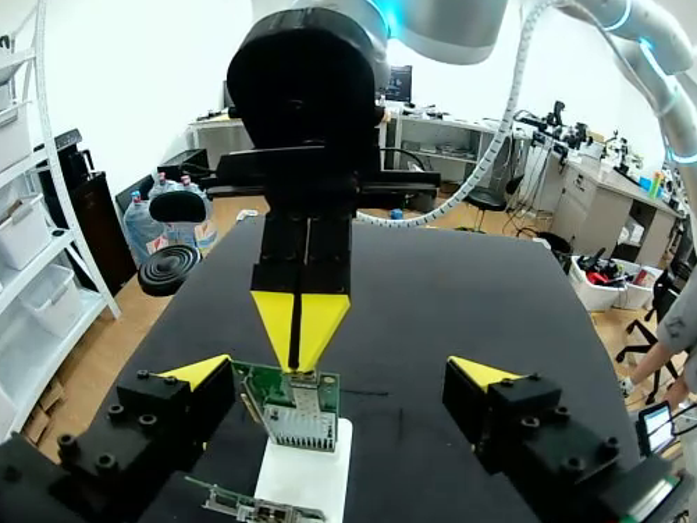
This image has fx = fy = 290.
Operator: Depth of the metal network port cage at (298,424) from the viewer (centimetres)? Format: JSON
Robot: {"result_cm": 18.7}
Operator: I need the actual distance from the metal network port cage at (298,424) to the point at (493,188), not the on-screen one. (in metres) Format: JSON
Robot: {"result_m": 2.750}
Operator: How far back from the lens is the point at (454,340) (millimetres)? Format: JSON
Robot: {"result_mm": 355}
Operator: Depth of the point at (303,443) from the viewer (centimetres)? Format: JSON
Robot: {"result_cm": 20.7}
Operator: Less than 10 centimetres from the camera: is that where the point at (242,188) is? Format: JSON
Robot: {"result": false}
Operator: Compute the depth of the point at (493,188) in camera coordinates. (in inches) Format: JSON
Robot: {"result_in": 95.6}
